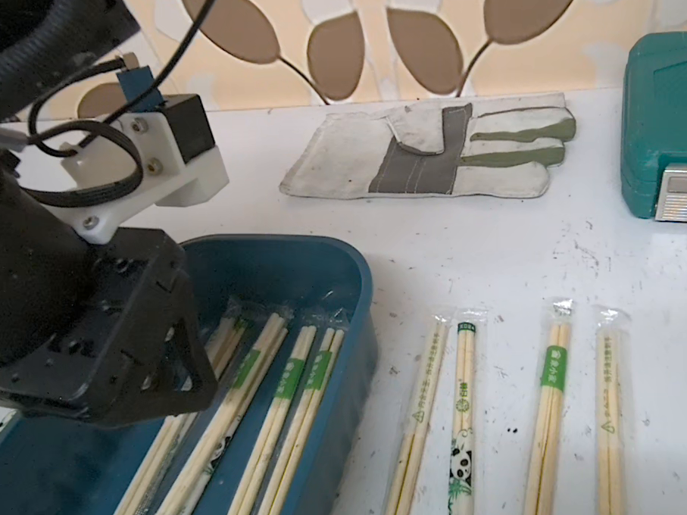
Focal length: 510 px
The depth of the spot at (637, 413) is 24.9 centimetres.
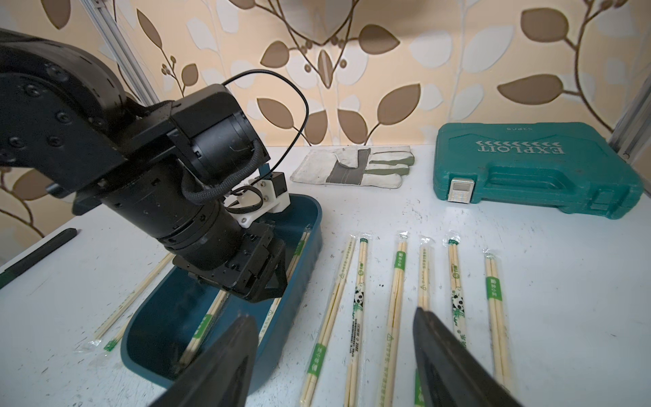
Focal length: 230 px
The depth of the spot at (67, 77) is 12.9 centimetres.
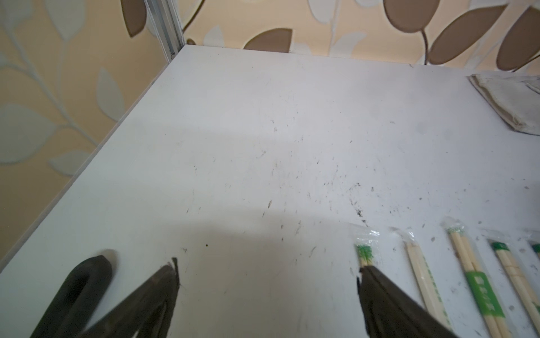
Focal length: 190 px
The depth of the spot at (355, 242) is 16.8 centimetres.
